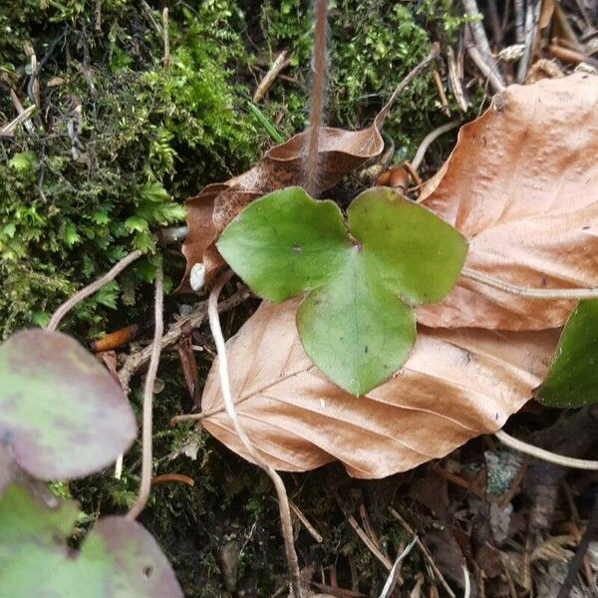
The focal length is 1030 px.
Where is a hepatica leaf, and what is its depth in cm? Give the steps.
Position in the image: (347, 273)
Edges: (229, 225), (435, 301)
Size in pixels = √((435 - 229)² + (301 - 225)²) = 220 px
Actual size ≈ 4.3 cm
Depth = focal length × actual size / size in pixels = 1030 × 4.3 / 220 = 20.1 cm
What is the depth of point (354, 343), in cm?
20.2
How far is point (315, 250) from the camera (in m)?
0.207
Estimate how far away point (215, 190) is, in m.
0.212
